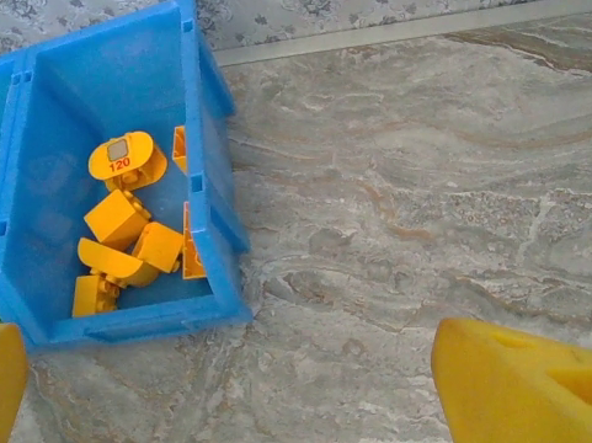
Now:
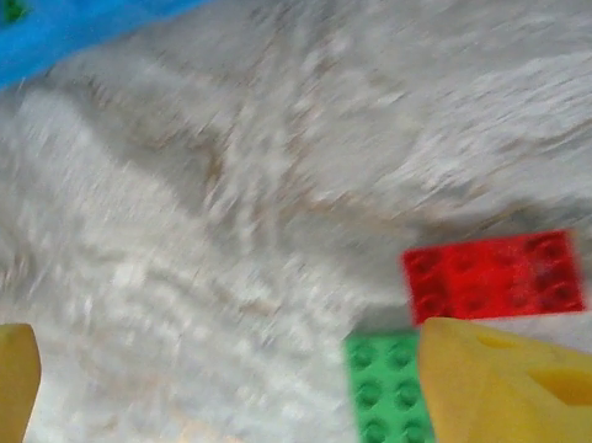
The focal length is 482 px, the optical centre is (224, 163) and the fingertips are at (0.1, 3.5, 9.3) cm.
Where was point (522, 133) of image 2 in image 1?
out of view
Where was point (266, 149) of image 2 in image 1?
out of view
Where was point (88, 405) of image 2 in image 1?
out of view
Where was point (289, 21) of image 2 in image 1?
[204, 362]
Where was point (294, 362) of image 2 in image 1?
out of view
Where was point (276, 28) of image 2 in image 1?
[193, 365]
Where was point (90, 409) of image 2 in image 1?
out of view
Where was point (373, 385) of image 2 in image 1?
out of view
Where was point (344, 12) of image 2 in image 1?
[243, 364]
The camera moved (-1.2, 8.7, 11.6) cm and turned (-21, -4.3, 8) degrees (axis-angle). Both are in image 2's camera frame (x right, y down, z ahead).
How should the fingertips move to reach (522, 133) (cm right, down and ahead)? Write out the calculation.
Match in image 1: out of view, so can't triangulate
Estimated depth ~ 21.2 cm
Right of the camera ~ 13.3 cm
Down from the camera ~ -1.3 cm
From the fingertips = (right, down, depth) - fingertips = (13.3, -1.3, 21.2) - (0.1, 3.5, 9.3) = (13.2, -4.8, 11.9) cm
Is that point where the fingertips would close? no
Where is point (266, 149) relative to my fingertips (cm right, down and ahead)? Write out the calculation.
Match in image 1: out of view, so can't triangulate
Estimated depth ~ 26.1 cm
Right of the camera = (x - centre x) * depth / focal length = (266 - 224) * 26.1 / 482 = 2.3 cm
Down from the camera = (y - centre y) * depth / focal length = (149 - 163) * 26.1 / 482 = -0.8 cm
From the fingertips = (right, down, depth) - fingertips = (2.3, -0.8, 26.1) - (0.1, 3.5, 9.3) = (2.2, -4.3, 16.8) cm
Is that point where the fingertips would close? no
